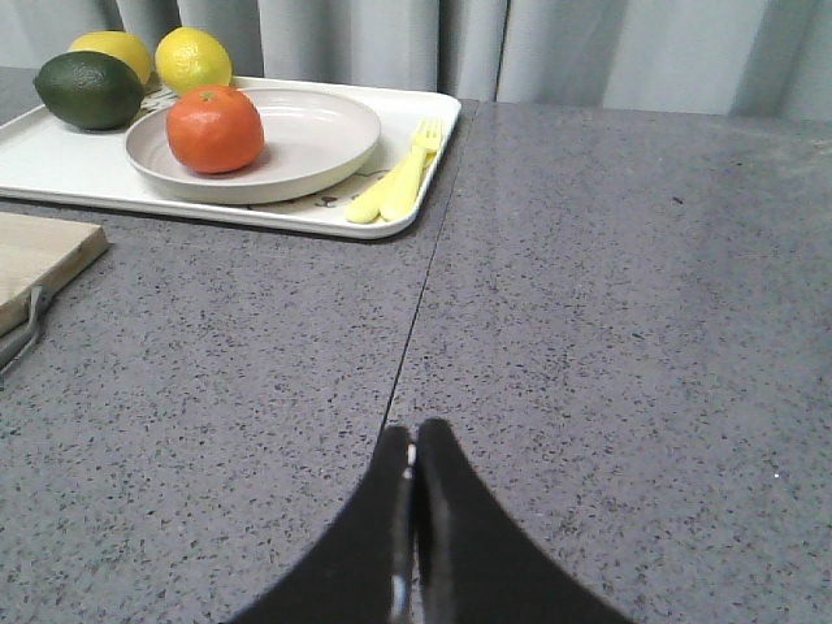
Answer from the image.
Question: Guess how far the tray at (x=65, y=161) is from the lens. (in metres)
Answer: 0.528 metres

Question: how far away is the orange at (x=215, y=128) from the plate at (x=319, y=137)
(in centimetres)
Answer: 12.4 centimetres

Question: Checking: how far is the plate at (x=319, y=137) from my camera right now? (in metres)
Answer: 0.573 metres

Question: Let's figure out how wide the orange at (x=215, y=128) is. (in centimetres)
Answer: 6.8 centimetres

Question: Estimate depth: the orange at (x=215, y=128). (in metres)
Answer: 0.466 metres

